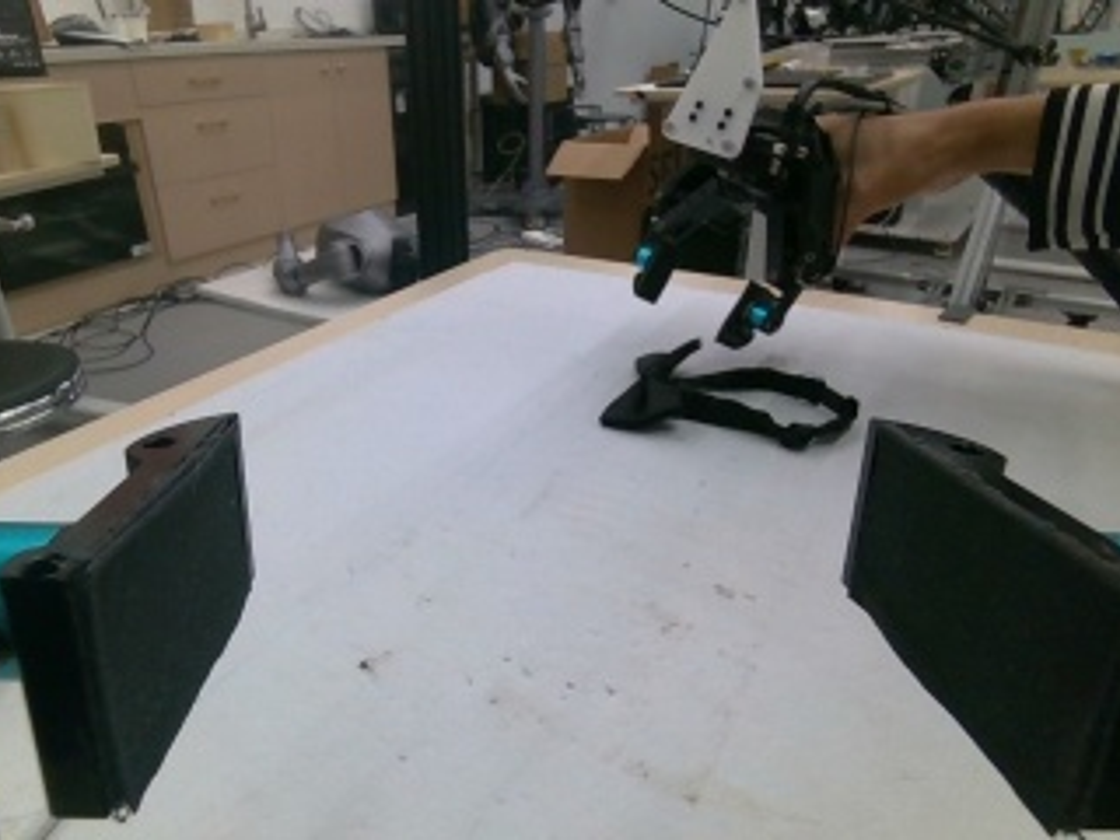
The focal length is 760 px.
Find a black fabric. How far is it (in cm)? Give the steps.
Location: (666, 397)
Opposite edges: (635, 382), (854, 408)
Size in pixels = sqrt((854 - 635)**2 + (408 - 382)**2) = 221 px
Physical size ~ 12.2 cm
Distance from the camera = focal length * physical size / size in pixels = 760 * 12.2 / 221 = 42.0 cm
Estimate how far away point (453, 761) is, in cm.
24.3
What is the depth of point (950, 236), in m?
3.088
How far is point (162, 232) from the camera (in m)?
2.859
